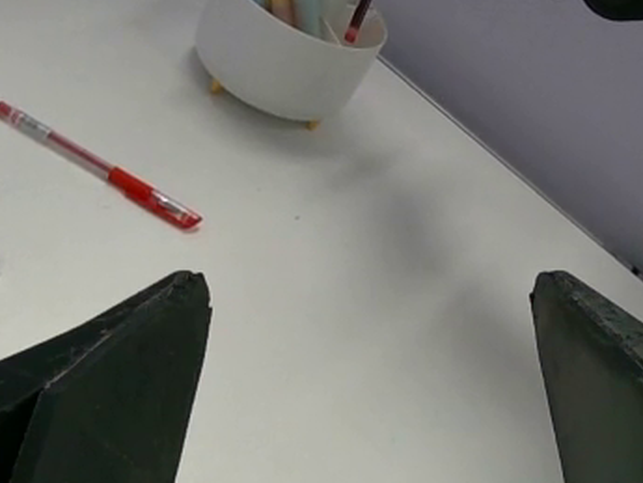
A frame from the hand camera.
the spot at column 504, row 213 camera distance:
692 mm
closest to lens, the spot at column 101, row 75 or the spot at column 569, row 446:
the spot at column 569, row 446
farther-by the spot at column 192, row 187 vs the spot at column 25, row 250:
100 mm
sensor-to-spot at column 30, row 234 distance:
430 mm
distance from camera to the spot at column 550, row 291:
132 mm
